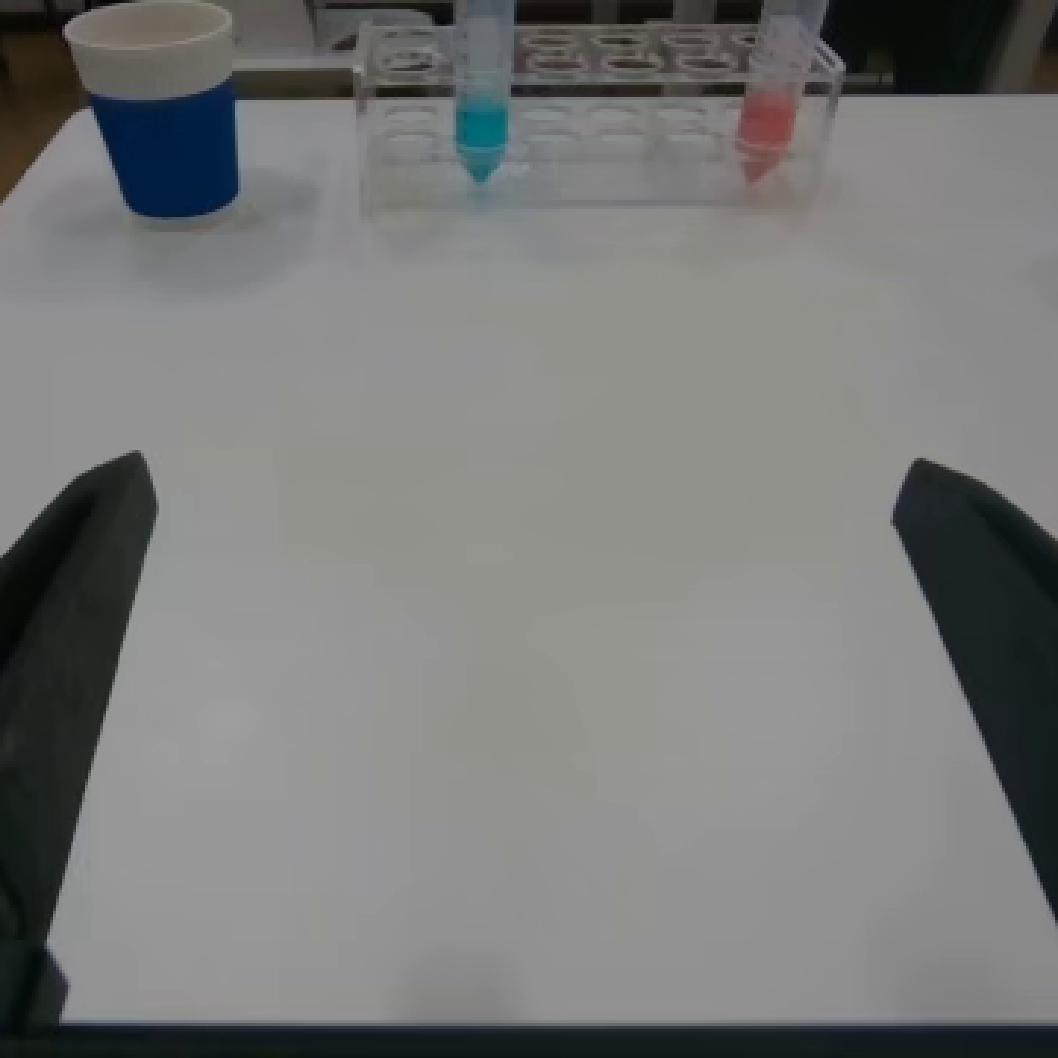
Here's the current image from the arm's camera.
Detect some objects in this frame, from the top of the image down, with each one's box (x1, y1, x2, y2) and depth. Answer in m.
1. blue paper cup: [65, 0, 238, 223], 0.426 m
2. tube with blue liquid: [453, 0, 517, 185], 0.452 m
3. tube with red liquid: [735, 0, 829, 185], 0.451 m
4. clear plastic tube rack: [353, 24, 846, 215], 0.575 m

